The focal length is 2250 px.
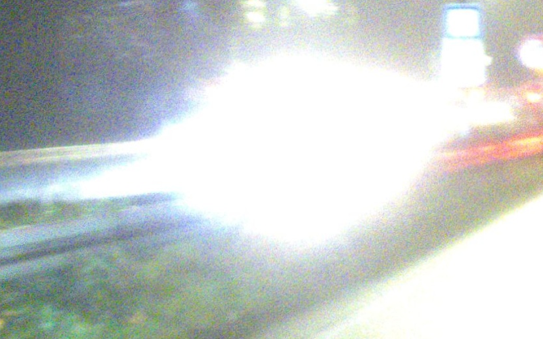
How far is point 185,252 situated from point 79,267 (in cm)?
485

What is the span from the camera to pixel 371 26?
3739cm

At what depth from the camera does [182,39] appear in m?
62.4

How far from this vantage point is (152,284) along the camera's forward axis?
15.3m

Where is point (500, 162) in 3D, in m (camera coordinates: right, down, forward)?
(3.74, -0.10, 36.86)

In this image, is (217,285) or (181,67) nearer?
(217,285)

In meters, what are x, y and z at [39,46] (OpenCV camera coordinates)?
(-6.34, -3.36, 61.45)

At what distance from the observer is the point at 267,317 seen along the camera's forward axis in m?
15.3

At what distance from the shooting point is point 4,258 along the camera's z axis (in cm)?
1220

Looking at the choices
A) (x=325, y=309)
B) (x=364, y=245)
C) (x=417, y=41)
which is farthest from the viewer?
(x=417, y=41)

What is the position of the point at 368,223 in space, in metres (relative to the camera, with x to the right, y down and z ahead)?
(0.98, 0.54, 22.78)

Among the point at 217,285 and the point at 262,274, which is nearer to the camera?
the point at 217,285

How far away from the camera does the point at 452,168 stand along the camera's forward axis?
30329 millimetres

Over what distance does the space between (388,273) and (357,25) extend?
18762 millimetres

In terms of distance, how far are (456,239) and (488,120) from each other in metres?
14.1

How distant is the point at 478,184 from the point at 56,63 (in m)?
29.1

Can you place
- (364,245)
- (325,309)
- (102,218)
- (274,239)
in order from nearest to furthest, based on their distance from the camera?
(102,218)
(325,309)
(274,239)
(364,245)

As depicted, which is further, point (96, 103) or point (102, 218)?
point (96, 103)

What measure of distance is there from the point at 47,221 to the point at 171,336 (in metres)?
1.11

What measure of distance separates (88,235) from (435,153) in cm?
1682

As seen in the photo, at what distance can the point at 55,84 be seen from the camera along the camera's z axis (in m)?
61.2

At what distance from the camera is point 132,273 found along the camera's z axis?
1449cm

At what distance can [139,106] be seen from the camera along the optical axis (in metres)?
61.6
